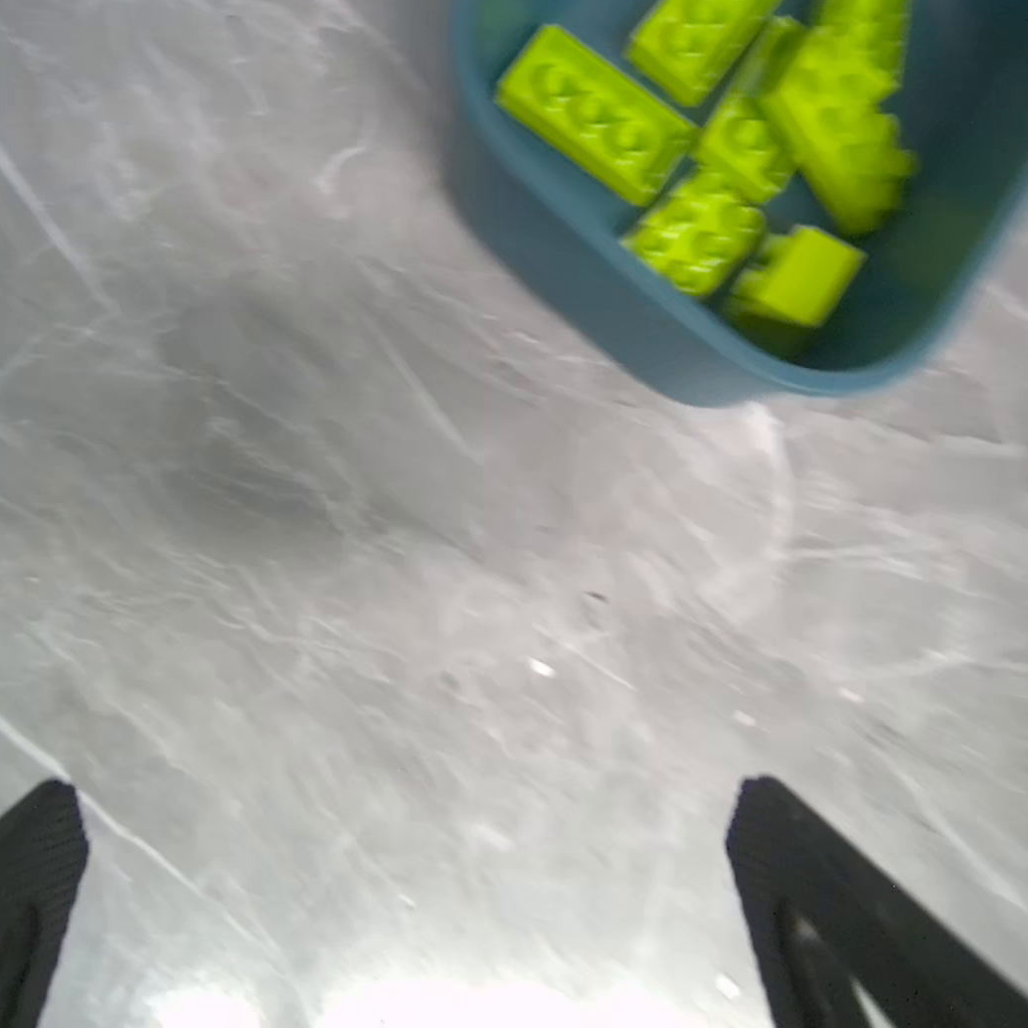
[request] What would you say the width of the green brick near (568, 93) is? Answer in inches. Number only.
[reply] 1.4
